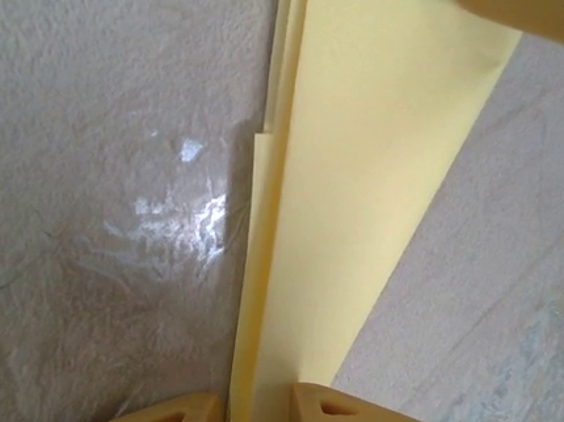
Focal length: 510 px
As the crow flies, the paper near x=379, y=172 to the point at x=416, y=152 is 10 mm.
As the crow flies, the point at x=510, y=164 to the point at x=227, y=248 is 78 mm.
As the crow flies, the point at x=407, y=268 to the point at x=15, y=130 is 83 mm.
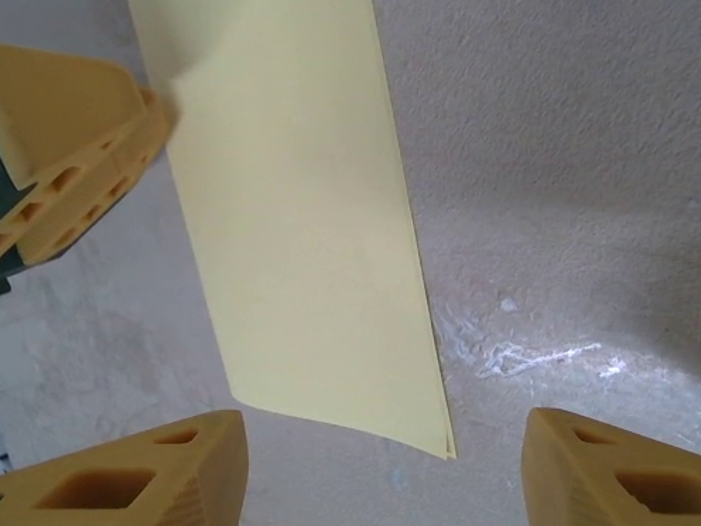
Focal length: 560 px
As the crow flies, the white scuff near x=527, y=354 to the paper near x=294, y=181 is 78 mm.
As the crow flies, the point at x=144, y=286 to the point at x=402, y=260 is 150 mm.
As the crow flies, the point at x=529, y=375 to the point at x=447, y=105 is 61 mm.
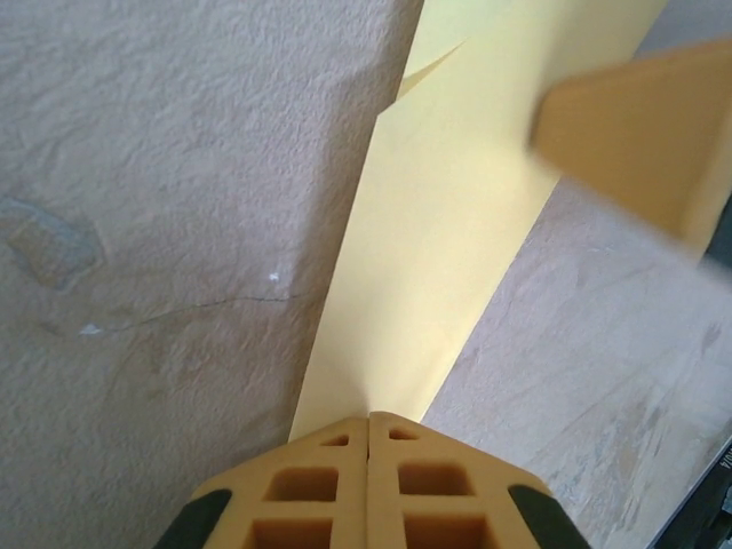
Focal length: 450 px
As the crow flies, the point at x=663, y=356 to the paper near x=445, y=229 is 155 mm.
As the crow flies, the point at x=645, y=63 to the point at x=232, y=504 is 99 mm.
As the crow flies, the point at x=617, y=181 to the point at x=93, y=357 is 92 mm.
